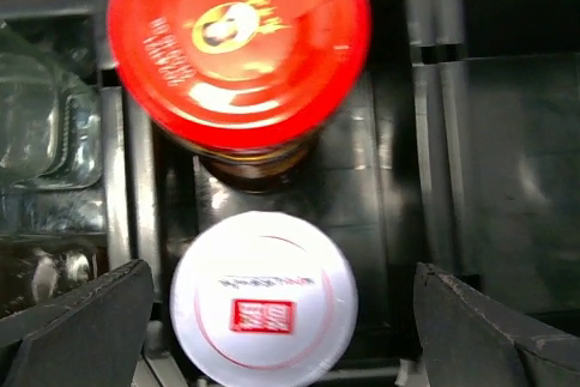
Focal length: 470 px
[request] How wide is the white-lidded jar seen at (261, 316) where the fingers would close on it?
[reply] about 61 millimetres
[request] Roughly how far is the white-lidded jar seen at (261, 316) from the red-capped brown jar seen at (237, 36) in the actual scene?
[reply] about 87 millimetres
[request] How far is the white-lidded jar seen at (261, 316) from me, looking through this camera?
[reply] about 155 millimetres
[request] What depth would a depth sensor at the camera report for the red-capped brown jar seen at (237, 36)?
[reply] about 116 millimetres
